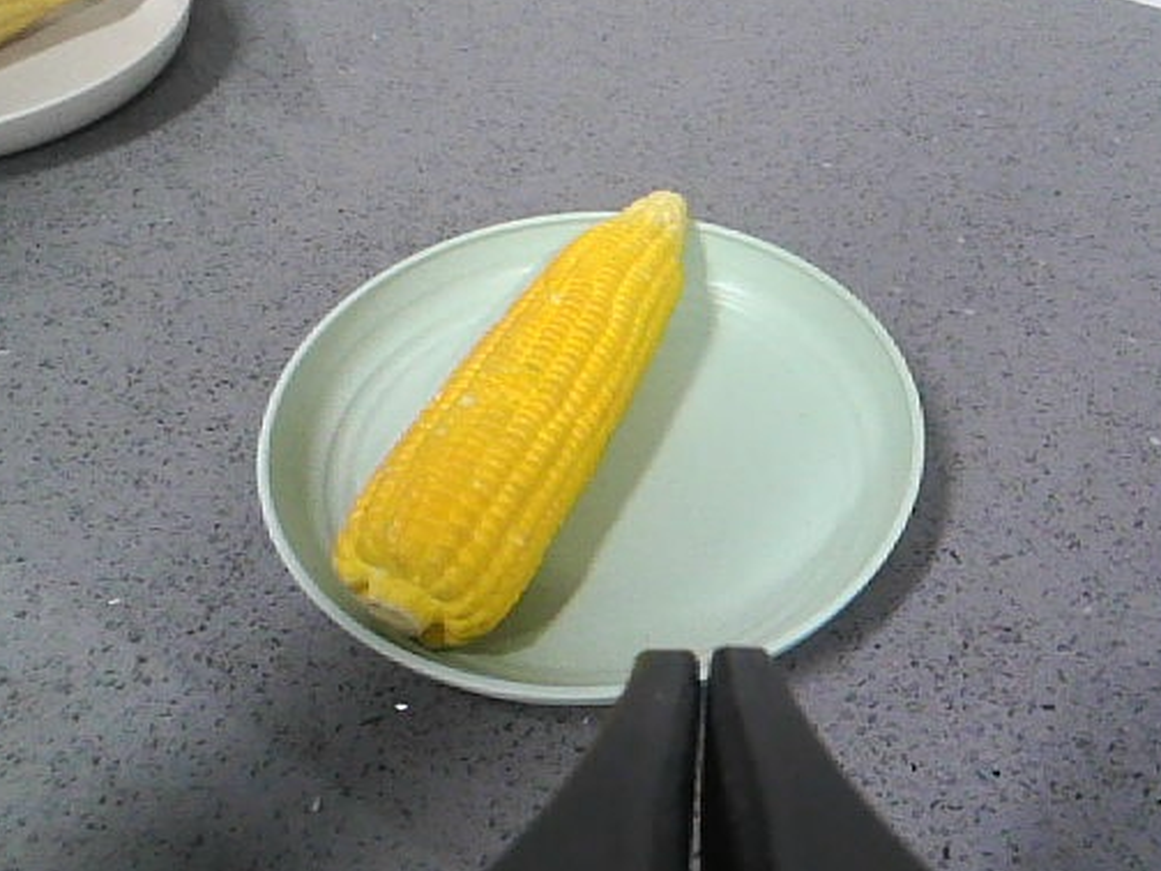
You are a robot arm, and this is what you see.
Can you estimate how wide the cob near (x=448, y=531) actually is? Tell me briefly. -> Maybe 4.6 centimetres.
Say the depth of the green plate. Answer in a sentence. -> It's about 32.1 centimetres away.
